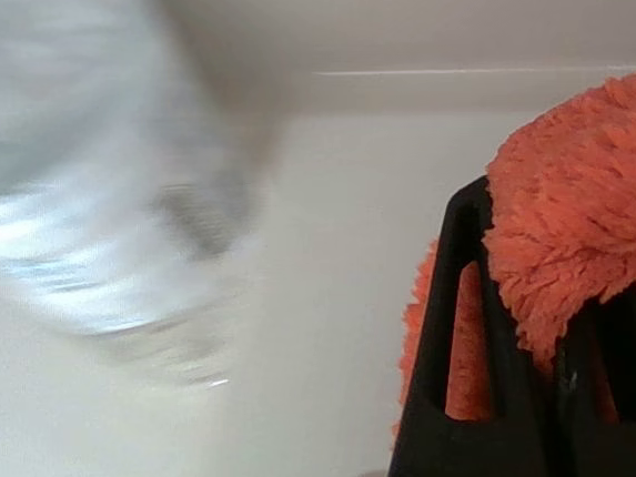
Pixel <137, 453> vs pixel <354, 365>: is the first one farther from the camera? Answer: Yes.
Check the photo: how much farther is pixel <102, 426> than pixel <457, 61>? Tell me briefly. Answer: by 1.7 inches
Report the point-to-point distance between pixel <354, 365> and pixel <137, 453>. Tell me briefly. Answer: Looks like 3.5 inches.
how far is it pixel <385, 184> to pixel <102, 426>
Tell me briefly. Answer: Straight line: 4.8 inches.
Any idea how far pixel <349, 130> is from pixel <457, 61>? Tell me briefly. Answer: roughly 1.5 inches
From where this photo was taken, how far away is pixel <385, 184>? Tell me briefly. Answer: Maybe 8.0 inches.
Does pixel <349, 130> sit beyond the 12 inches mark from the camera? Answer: No.
